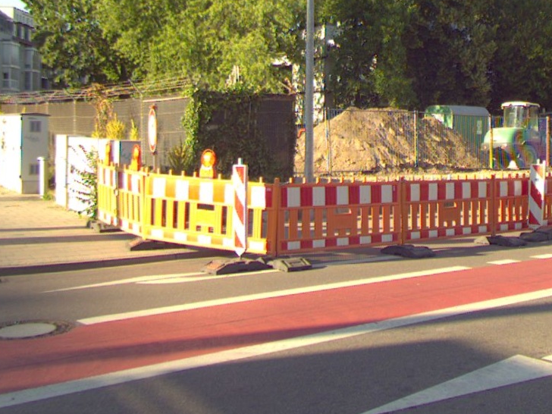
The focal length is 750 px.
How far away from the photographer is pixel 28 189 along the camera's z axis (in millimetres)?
18340

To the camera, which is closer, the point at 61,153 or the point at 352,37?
the point at 61,153

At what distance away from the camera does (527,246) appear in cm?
1136

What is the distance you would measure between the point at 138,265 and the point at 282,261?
6.23ft

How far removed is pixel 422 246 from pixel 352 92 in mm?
37719

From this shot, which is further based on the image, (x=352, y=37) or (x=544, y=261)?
(x=352, y=37)

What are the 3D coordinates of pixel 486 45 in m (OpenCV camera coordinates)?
(14.03, -10.36, 48.53)

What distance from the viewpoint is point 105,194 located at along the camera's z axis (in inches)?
489

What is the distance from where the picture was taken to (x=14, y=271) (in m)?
9.64

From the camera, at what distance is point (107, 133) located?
47.9 ft

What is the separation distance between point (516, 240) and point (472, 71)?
38.8 m

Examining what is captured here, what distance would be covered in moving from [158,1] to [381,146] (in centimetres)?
2347

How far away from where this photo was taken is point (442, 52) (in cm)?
5415

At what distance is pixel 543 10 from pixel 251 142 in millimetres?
39822

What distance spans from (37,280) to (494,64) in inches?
1812

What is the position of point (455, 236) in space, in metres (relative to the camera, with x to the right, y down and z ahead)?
(3.03, 0.49, 12.53)

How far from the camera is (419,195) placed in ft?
37.0

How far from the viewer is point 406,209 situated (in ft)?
51.0

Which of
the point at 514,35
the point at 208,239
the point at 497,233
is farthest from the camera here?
the point at 514,35

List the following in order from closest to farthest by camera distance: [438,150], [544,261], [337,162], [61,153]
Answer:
[544,261] < [61,153] < [337,162] < [438,150]

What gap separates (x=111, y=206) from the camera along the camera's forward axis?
40.0 ft

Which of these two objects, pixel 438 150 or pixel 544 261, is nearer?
pixel 544 261

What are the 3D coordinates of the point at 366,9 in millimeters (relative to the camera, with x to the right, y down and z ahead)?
(5775, -12031, 46567)
